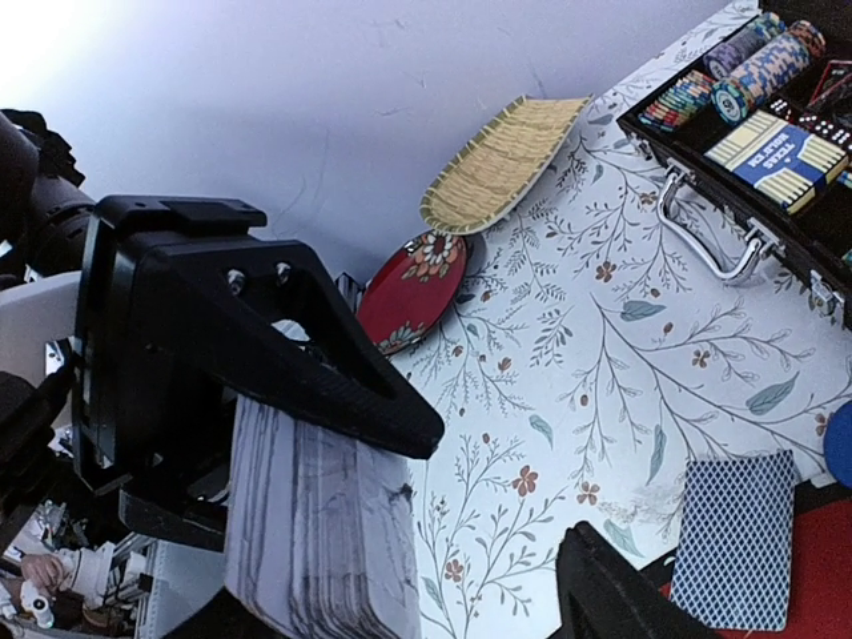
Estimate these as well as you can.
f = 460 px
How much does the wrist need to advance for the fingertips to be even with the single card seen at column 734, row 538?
4.1 centimeters
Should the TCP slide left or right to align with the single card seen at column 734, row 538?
Right
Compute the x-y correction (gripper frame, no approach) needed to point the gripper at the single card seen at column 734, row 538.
Right by 14.5 centimeters, down by 7.9 centimeters
